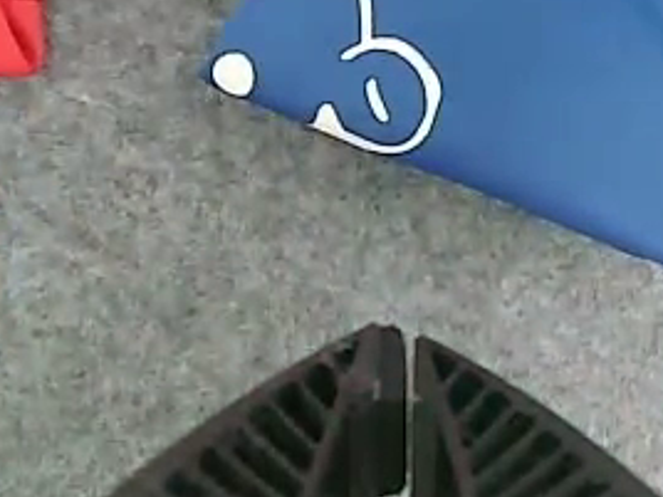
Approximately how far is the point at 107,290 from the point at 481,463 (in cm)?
17.7

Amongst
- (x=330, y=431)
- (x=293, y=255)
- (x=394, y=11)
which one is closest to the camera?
(x=330, y=431)

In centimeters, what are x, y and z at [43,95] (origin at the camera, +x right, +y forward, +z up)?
(-6.7, 27.3, 3.6)

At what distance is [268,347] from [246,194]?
3.9 centimetres

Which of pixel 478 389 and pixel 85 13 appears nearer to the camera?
pixel 478 389

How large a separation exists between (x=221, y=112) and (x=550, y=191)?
8.5 centimetres

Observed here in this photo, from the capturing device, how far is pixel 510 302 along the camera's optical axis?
0.30 m

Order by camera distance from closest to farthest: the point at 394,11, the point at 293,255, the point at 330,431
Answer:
the point at 330,431, the point at 394,11, the point at 293,255

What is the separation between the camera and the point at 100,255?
10.86 inches

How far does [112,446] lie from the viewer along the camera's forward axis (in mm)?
277

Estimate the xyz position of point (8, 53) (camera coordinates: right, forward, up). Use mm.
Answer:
(-72, 262, 44)

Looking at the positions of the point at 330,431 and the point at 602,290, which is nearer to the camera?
the point at 330,431

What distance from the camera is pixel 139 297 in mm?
278

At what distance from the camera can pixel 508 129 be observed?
264 millimetres

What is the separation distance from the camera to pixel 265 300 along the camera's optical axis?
287 millimetres

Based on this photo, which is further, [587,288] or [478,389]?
[587,288]

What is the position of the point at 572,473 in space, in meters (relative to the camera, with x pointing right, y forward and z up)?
(0.024, 0.109, -0.022)

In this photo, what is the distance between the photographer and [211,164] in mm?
283

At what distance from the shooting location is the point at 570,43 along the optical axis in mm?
266

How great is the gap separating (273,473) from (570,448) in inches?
1.15

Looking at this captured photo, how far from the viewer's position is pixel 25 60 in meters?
0.26

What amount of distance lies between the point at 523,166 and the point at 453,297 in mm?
51
